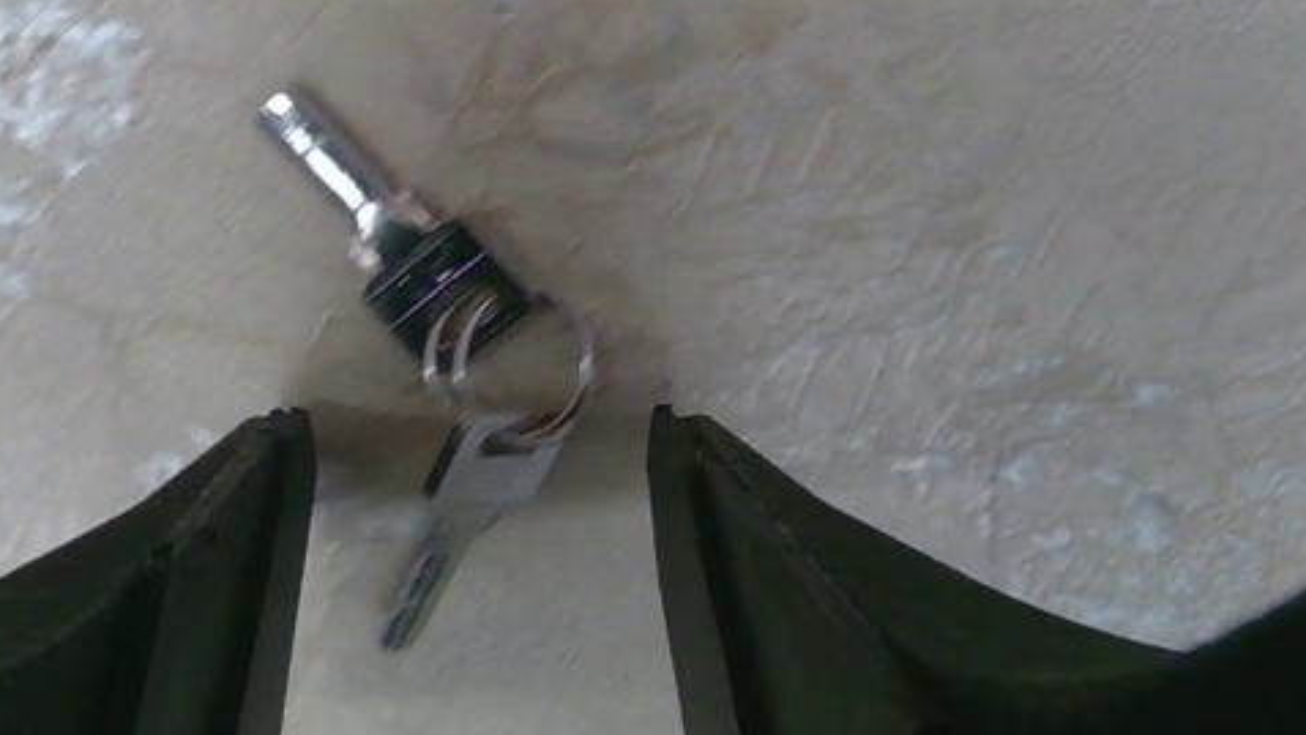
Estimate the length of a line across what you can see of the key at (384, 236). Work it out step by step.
Real span: about 4.1 cm
Opposite edges: (260, 112), (490, 342)
Span in the image = sqrt((490 - 260)^2 + (342 - 112)^2) = 325 px
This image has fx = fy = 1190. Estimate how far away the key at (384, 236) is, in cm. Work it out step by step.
Distance = focal length * real span / span in the image = 1190 * 4.1 / 325 = 15.0 cm
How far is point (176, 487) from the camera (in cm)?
11.3
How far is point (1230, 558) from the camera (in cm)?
16.6
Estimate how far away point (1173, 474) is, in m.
0.16
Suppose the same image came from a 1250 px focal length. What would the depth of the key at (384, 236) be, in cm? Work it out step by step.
Distance = focal length * real span / span in the image = 1250 * 4.1 / 325 = 15.8 cm
